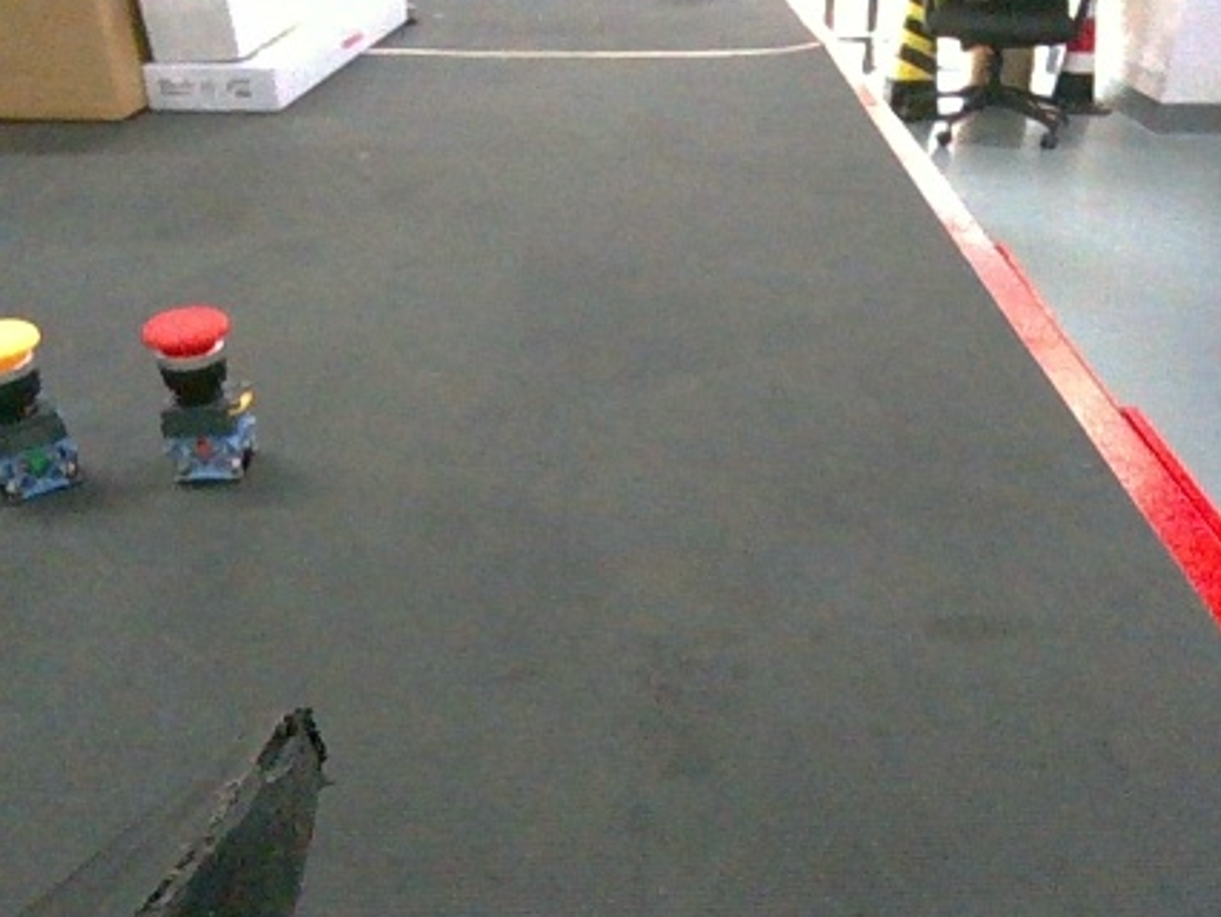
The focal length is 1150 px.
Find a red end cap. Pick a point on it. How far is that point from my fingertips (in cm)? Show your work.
Where the fingertips would meet: pixel (772, 745), depth ≈ 10.1 cm
Red end cap: pixel (182, 333), depth ≈ 51.8 cm
Ahead = object depth − fingertip depth = 51.8 − 10.1 = 41.7 cm
Right of the fingertips ≈ -22.9 cm
Down from the fingertips ≈ -9.1 cm
Straight-line distance = √(ahead² + right² + down²) = √(41.7² + (-22.9)² + (-9.1)²) = 48.4 cm
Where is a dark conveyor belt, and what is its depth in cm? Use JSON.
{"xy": [781, 712], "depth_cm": 42.3}
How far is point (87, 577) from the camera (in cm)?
48.8
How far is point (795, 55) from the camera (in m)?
1.444
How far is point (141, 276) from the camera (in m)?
0.797
